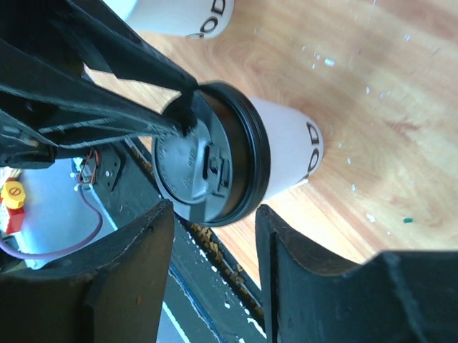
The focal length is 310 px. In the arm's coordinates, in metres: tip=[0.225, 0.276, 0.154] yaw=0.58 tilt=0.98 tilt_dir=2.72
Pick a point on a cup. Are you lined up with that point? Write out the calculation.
Cup: at (248, 151)
Going straight down, the gripper lands at: (235, 201)
Gap right in the picture ~ 0.006 m
Gap up in the picture ~ 0.026 m
Picture right, in the arm's axes = (cos(yaw), sin(yaw)) = (cos(0.58), sin(0.58)) = (0.836, 0.548)
Picture up, in the arm's axes = (-sin(yaw), cos(yaw)) = (-0.548, 0.836)
Move = gap right * picture right + gap up * picture up = 0.006 * (0.836, 0.548) + 0.026 * (-0.548, 0.836) = (-0.009, 0.025) m
Target = tip + move = (0.225, 0.276) + (-0.009, 0.025) = (0.216, 0.301) m
Distance to move = sqrt((-0.009)**2 + 0.025**2) = 0.027 m
Lined up (within 0.02 m)? 0.027 >= 0.02, so no
